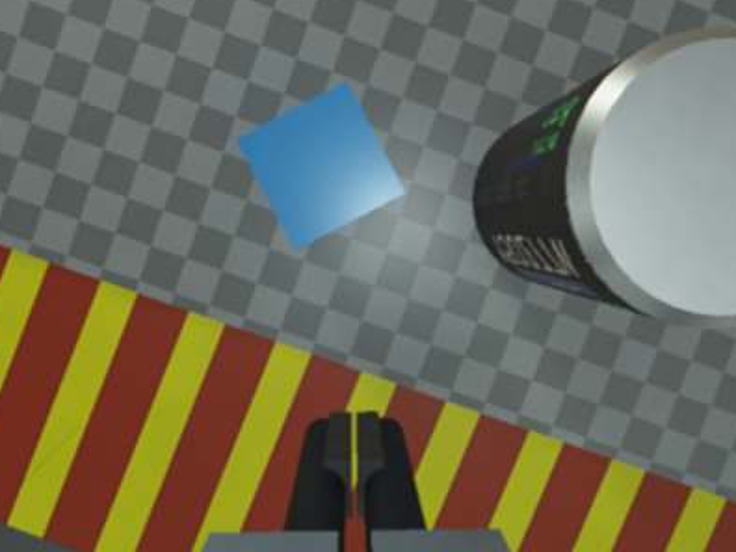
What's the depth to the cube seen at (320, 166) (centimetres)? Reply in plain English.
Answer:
About 19.5cm.
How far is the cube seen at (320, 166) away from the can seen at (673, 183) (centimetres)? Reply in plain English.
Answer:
The distance is about 11.0cm.
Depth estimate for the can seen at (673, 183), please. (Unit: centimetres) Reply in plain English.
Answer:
About 13.4cm from the camera.
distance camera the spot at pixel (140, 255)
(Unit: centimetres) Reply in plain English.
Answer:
23.9cm, roughly.
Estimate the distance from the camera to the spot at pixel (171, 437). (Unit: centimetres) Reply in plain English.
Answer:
Approximately 24.9cm.
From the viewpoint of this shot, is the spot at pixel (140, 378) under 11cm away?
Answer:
no
